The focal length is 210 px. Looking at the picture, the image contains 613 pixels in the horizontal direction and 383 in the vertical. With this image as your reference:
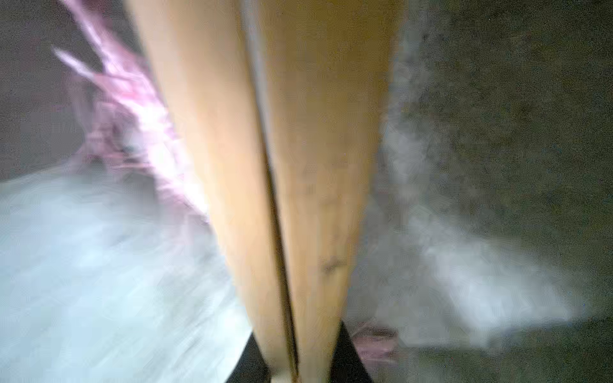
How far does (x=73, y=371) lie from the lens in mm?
93

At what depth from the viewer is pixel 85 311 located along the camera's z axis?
96 mm

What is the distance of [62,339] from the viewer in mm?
93

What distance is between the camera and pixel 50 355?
0.091 m

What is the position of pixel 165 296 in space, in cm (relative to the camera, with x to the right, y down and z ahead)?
(-6.9, 5.1, 11.0)

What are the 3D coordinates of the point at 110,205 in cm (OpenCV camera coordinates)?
(-8.6, 0.7, 9.6)

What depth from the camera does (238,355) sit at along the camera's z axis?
127mm

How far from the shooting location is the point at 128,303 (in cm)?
10.3

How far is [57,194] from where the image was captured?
0.092 meters

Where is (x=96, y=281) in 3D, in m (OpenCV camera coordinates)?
(-0.093, 0.040, 0.098)

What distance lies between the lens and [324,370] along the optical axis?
0.064m

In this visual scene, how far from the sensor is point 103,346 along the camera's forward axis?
0.321 ft
